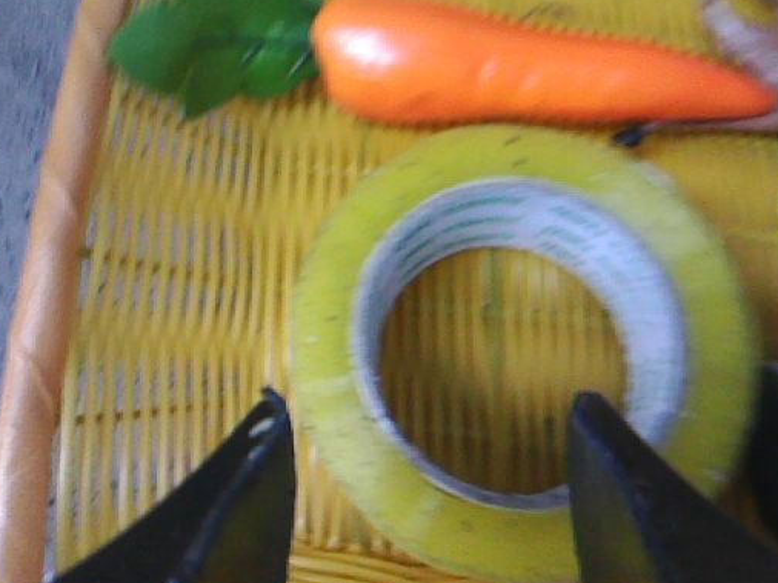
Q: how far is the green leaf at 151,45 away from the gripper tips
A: 15.2cm
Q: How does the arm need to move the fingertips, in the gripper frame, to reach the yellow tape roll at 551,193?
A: right 3.4cm, up 1.4cm and forward 9.2cm
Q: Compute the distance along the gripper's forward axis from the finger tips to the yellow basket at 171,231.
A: 10.9cm
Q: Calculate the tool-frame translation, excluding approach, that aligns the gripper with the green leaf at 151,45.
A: left 7.6cm and up 4.9cm
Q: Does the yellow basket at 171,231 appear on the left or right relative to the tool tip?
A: left
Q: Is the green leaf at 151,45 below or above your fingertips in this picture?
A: above
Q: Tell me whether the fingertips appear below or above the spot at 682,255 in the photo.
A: below
